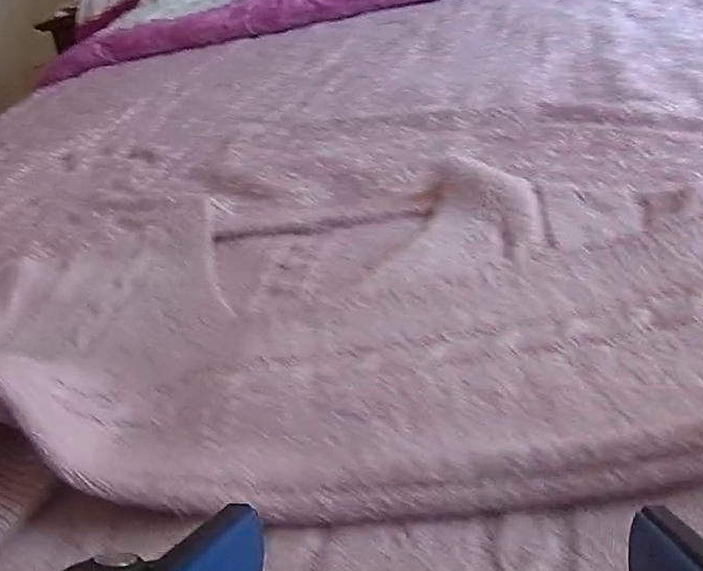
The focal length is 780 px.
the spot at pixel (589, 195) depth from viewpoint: 37cm.
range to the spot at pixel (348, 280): 36cm.
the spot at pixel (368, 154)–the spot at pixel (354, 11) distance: 73cm.
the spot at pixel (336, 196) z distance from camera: 47cm.
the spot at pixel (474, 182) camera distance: 40cm.
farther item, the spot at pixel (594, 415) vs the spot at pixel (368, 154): The spot at pixel (368, 154).
